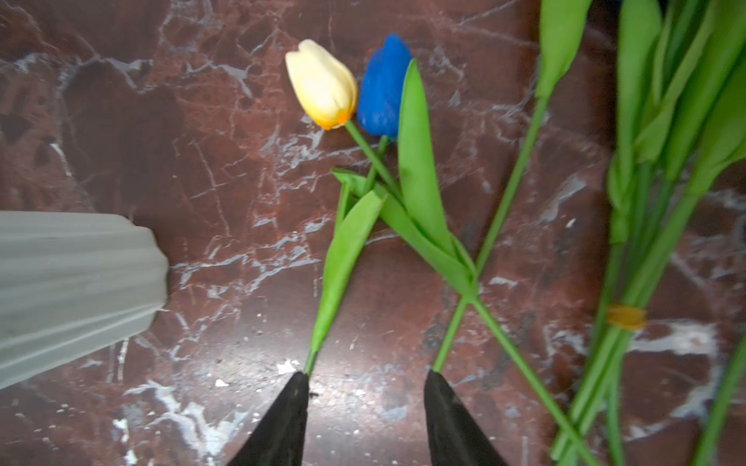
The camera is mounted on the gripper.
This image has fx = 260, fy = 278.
[request] In the frame, is the cream tulip near [322, 84] right or left of the jaws?
[reply] left
[request] With a reach of 6 cm from the fingertips, would the gripper be unable to touch the blue tulip near [384, 86] without moving the arm? (Y/N)
[reply] Y
[request] Considering only up and down in the image, which one takes the gripper away from the cream tulip near [322, 84]?
[reply] down
